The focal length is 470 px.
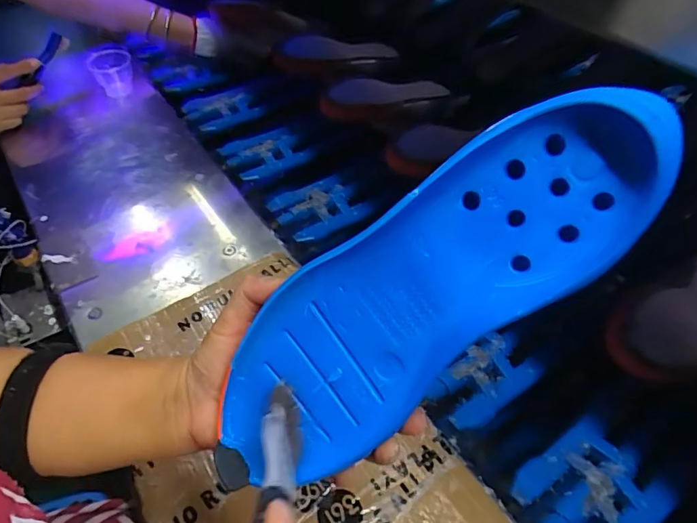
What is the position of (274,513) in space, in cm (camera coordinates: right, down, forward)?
(-3.0, 10.3, 18.9)

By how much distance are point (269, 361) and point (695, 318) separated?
1.281 ft

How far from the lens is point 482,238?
0.223 m

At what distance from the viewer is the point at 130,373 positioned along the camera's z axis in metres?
0.281

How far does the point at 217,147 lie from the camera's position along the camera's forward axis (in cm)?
68.9

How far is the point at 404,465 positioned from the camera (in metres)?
0.386

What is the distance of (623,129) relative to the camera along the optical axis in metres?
0.185

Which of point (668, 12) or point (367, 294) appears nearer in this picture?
point (367, 294)

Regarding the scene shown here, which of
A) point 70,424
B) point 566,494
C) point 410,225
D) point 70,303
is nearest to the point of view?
point 410,225

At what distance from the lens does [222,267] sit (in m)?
0.509

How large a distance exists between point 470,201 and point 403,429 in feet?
0.399

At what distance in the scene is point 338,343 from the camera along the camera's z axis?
249 millimetres

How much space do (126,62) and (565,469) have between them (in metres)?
0.747

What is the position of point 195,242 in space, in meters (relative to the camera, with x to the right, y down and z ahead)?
(-0.182, -0.023, 0.542)

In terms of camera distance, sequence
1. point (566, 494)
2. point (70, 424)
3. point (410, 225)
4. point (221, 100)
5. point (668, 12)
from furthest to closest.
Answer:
point (221, 100), point (668, 12), point (566, 494), point (70, 424), point (410, 225)

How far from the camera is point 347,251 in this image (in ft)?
0.767

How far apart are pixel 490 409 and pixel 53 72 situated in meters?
0.766

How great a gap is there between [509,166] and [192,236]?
1.383 feet

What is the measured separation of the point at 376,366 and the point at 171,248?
37.3cm

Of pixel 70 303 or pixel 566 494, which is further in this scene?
pixel 70 303

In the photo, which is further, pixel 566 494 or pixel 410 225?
pixel 566 494

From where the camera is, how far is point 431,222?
0.739 ft

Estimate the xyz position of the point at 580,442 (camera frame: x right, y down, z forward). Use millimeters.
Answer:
(214, 168, 456)
